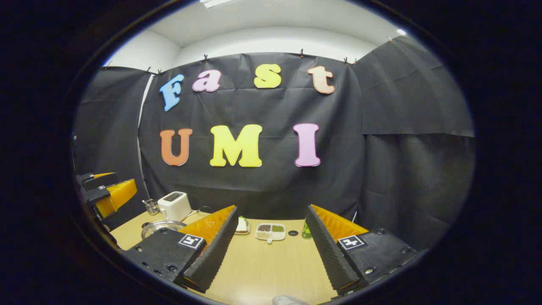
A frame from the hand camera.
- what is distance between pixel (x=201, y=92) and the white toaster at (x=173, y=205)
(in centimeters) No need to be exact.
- About 94 cm apart.
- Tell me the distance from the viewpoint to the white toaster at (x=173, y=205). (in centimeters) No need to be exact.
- Estimated at 59 cm.
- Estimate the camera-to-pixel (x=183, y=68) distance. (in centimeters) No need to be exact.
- About 82 cm from the camera.
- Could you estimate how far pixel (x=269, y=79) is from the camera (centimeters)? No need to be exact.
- It's 88 cm away.
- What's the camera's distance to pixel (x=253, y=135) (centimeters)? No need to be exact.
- Depth: 90 cm.
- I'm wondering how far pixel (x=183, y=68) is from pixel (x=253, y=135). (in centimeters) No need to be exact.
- Roughly 107 cm.
